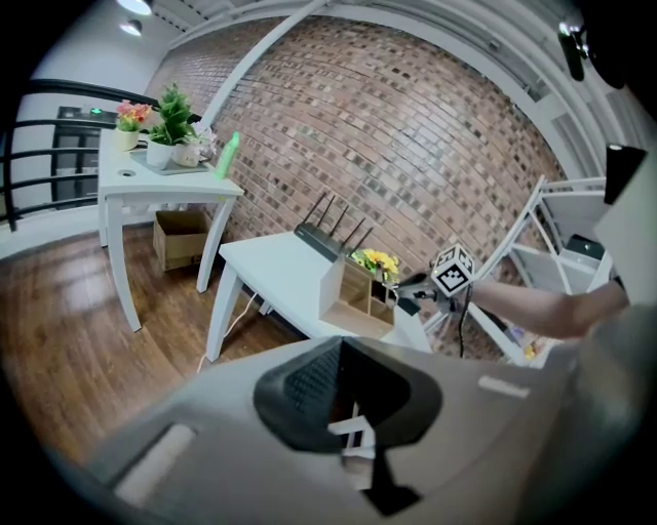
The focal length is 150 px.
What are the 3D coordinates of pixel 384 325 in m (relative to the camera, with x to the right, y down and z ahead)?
(0.131, 0.165, 0.366)

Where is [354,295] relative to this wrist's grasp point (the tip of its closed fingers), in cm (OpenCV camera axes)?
(5.6, 4.9, 33.4)

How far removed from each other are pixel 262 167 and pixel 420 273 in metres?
1.041

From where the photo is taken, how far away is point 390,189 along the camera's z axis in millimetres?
731

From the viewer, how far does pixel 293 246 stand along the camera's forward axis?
0.547 m

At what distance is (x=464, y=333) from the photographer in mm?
802

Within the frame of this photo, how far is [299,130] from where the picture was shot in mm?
742

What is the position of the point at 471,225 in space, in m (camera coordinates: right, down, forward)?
(0.755, -0.196, 0.665)

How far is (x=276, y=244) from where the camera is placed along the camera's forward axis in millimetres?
485

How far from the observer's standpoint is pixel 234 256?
32.6 centimetres

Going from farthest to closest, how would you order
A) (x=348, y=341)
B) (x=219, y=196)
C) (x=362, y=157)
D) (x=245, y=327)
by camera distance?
(x=245, y=327) > (x=362, y=157) > (x=219, y=196) > (x=348, y=341)

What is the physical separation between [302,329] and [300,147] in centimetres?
93.5

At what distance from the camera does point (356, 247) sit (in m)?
0.743

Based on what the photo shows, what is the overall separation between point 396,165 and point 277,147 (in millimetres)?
705

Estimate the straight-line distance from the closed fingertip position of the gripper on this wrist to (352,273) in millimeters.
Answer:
307

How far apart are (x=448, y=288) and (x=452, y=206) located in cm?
64.9

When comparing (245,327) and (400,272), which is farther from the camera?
(245,327)

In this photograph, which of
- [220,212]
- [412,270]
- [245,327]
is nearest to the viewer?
[220,212]

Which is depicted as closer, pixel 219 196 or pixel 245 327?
pixel 219 196

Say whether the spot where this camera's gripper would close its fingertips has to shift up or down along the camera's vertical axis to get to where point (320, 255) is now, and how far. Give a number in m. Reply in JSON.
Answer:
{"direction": "up", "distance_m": 0.075}

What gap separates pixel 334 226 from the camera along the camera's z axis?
2.788 feet

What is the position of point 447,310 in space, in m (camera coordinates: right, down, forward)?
(0.283, 0.122, 0.324)

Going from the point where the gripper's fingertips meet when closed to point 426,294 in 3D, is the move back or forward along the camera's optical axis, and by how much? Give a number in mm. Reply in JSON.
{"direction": "forward", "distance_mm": 226}

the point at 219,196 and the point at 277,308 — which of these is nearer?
the point at 277,308

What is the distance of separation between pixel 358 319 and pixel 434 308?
2.451 feet

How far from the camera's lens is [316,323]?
12.89 inches

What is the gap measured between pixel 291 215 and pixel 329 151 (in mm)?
429
